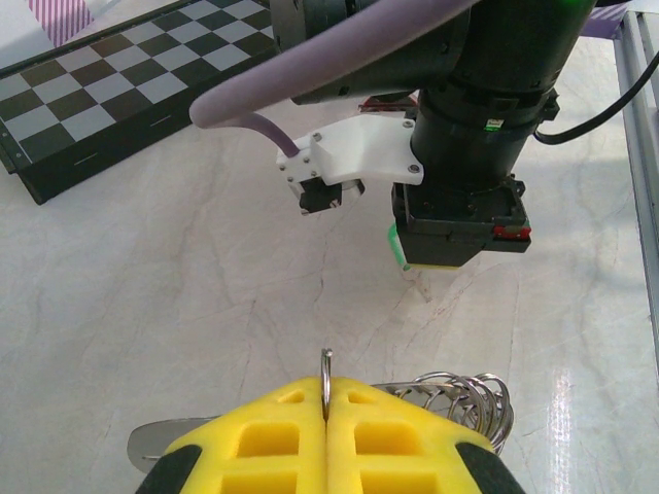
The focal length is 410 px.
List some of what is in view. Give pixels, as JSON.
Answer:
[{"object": "keyring", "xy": [327, 368]}]

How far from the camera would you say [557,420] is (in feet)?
0.82

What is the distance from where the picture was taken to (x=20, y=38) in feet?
1.70

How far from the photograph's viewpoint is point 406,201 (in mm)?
209

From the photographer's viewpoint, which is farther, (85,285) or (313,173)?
(85,285)

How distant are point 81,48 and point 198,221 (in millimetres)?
287

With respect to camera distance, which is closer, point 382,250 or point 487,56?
point 487,56

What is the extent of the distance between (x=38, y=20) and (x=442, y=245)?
62.0 centimetres

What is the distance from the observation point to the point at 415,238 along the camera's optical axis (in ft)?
0.76

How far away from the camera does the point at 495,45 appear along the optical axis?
15.5cm

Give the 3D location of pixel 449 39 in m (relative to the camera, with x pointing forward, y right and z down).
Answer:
(0.141, 0.044, -0.074)

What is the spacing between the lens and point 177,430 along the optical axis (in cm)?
25.5

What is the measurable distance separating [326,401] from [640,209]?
38.7 cm

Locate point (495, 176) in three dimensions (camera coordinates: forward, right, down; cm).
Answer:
(20.7, 8.8, -3.7)

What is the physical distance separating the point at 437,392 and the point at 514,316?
8.7 centimetres

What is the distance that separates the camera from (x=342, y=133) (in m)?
0.23

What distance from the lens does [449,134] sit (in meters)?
0.19

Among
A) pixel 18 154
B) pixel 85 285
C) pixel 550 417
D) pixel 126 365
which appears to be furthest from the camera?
pixel 18 154
